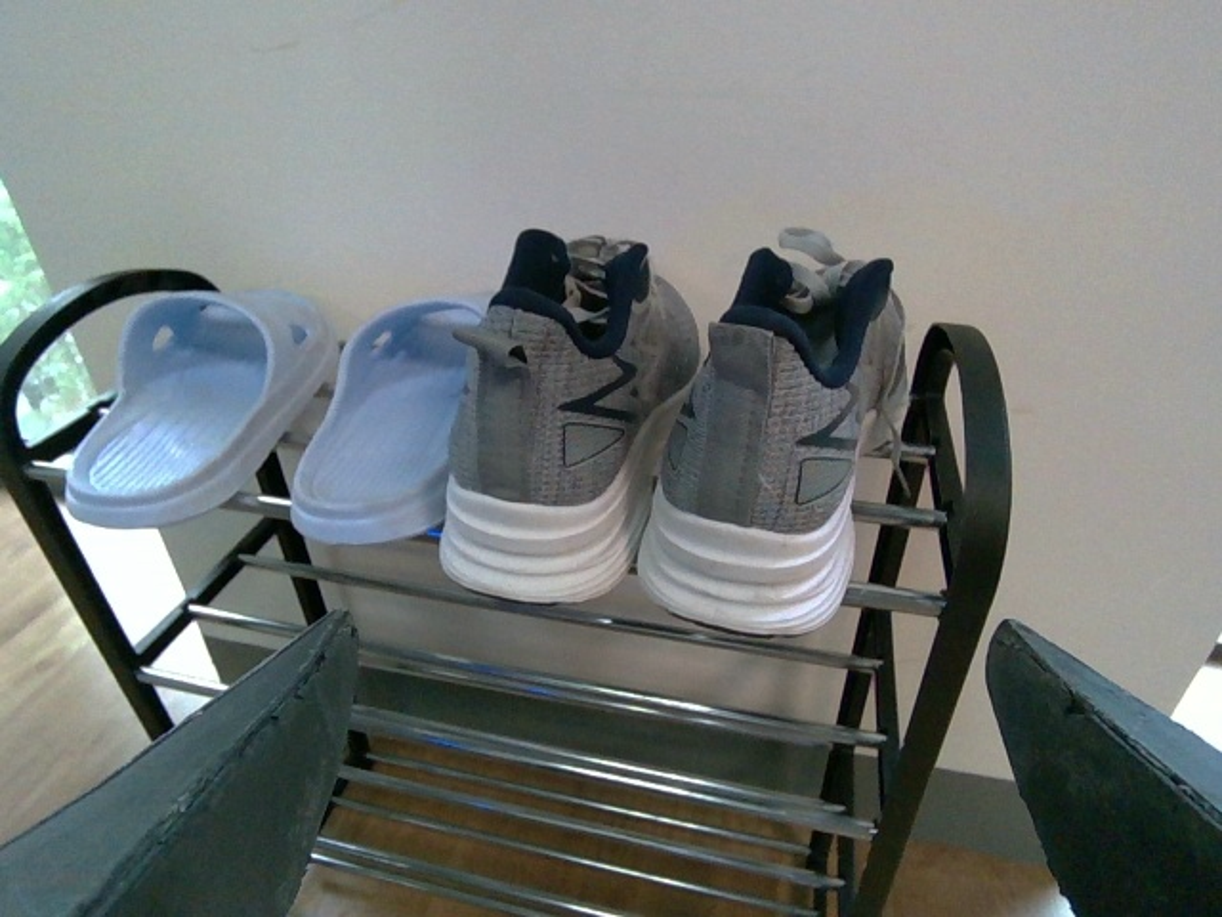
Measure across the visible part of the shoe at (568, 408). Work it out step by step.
Physical size: about 16.6 cm
Edge pixels: (545, 601), (589, 237)
Apparent size = sqrt((589 - 545)^2 + (601 - 237)^2) = 367 px
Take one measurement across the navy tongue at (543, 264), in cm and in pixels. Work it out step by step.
Physical size: about 2.3 cm
Edge pixels: (513, 256), (568, 272)
Apparent size = sqrt((568 - 513)^2 + (272 - 256)^2) = 57 px
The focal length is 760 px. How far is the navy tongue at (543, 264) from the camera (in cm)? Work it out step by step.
Depth = focal length * physical size / apparent size = 760 * 2.3 / 57 = 30.7 cm
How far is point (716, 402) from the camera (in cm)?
27.4
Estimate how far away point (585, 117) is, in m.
0.48
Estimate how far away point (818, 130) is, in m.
0.45
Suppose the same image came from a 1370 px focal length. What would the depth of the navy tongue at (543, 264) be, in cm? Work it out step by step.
Depth = focal length * physical size / apparent size = 1370 * 2.3 / 57 = 55.3 cm
